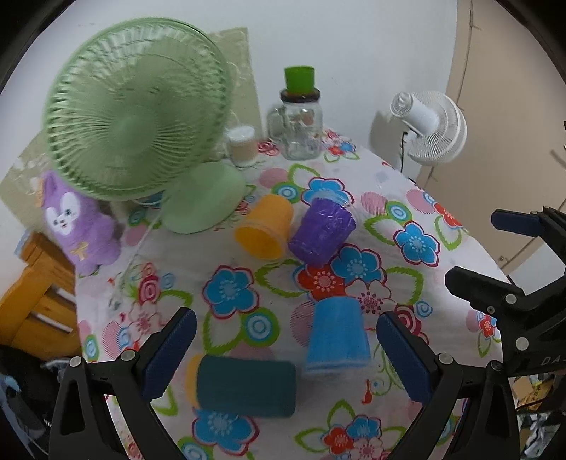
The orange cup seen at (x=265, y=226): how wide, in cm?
about 6.1 cm
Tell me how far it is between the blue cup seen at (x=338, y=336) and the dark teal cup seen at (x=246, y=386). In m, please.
about 0.100 m
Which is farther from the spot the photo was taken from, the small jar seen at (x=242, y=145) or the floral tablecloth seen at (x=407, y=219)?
the small jar
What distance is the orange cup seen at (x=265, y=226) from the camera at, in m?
about 0.250 m
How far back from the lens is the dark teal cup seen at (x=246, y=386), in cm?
about 17.3 cm
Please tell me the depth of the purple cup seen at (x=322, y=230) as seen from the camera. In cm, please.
about 25.8 cm
